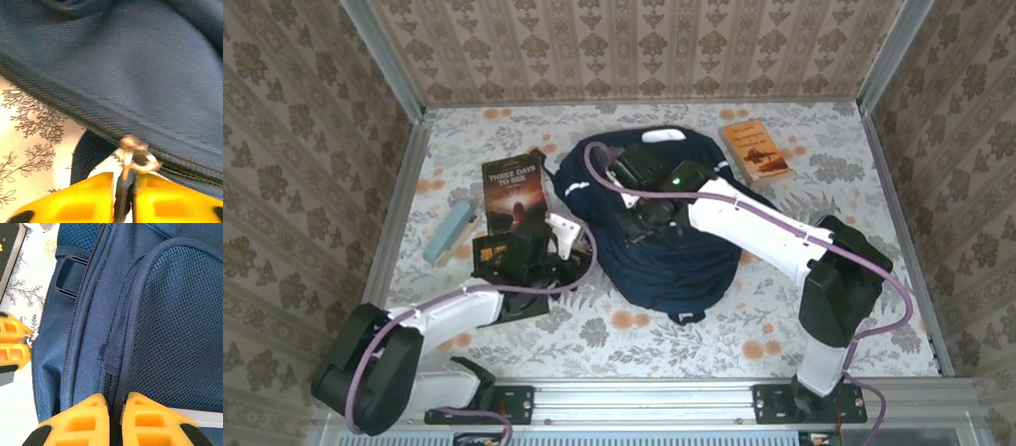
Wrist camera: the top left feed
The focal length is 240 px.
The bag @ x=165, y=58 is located five centimetres from the end effector's fingertips.
